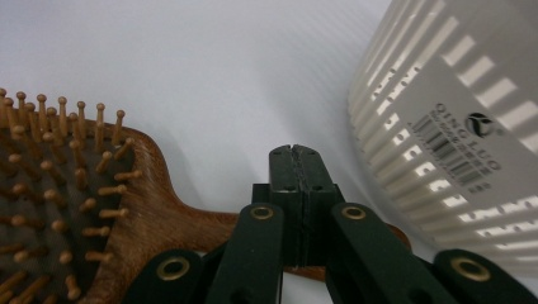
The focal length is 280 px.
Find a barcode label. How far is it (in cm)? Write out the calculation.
Position in the image: (458, 167)
Edge pixels: (418, 122), (472, 181)
Apparent span = √((472 - 418)² + (181 - 122)²) = 80 px
Real span ≈ 2.6 cm
Depth = focal length × real span / apparent span = 280 × 2.6 / 80 = 9.1 cm
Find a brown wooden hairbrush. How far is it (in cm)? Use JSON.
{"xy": [94, 213], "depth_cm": 10.7}
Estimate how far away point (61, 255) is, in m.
0.10
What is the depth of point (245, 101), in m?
0.16
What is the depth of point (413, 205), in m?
0.12
